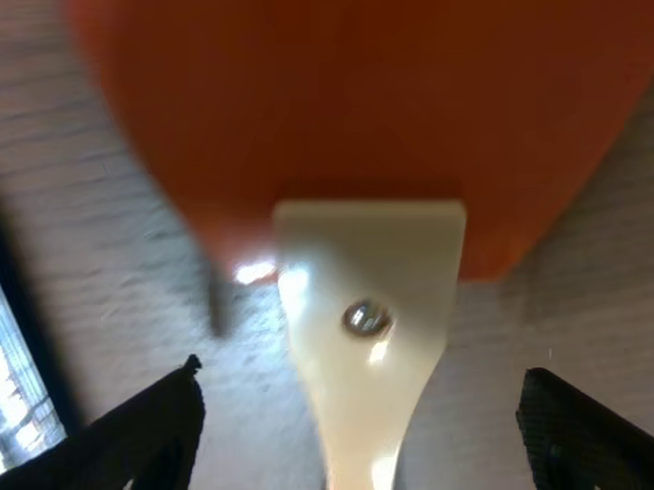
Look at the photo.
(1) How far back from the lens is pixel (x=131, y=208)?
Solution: 95 mm
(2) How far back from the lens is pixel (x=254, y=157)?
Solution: 74 mm
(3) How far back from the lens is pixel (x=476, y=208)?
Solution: 79 mm
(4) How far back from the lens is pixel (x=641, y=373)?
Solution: 114 mm
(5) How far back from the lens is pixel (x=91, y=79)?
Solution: 84 mm
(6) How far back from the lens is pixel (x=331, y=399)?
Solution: 92 mm
